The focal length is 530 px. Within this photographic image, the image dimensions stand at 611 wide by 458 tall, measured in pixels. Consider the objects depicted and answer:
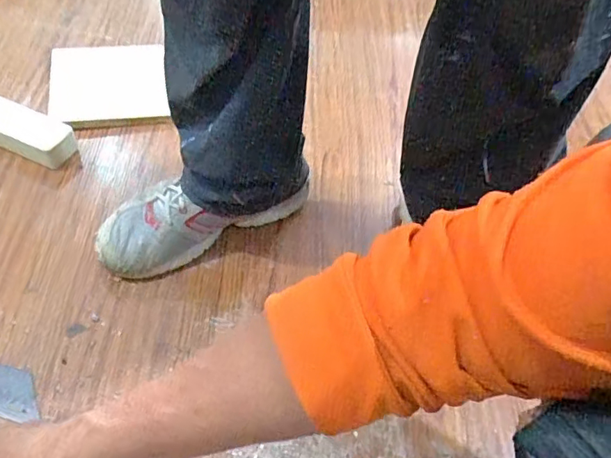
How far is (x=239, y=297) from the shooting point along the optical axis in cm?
64.4

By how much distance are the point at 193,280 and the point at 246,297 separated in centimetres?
6.9

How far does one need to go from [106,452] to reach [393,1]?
1.06 m

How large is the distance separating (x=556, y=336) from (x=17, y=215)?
675 millimetres

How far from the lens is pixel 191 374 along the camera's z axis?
0.32 m

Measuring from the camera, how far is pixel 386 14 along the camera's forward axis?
3.606ft

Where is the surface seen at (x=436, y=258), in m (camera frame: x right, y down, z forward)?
(0.066, 0.015, 0.269)

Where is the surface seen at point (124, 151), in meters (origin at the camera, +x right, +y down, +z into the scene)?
(-0.264, -0.112, 0.768)

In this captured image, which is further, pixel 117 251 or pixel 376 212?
pixel 376 212

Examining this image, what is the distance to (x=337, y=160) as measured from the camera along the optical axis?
31.64 inches

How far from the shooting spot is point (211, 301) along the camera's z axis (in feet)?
2.08

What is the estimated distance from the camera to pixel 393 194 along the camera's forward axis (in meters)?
0.77

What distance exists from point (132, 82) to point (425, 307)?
0.79m

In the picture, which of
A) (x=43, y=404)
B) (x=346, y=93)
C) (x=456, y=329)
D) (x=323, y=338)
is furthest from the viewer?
(x=346, y=93)

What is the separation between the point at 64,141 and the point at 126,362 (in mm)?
339

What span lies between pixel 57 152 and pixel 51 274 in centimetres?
18.2

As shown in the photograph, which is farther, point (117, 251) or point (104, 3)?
point (104, 3)

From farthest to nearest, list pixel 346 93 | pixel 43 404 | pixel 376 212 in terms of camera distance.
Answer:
pixel 346 93 > pixel 376 212 > pixel 43 404

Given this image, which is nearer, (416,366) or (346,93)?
(416,366)

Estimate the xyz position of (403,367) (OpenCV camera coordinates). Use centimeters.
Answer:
(5.2, 7.4, 28.0)

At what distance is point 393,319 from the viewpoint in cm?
27.4

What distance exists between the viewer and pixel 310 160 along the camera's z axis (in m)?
0.79

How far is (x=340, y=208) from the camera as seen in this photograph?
76.7cm
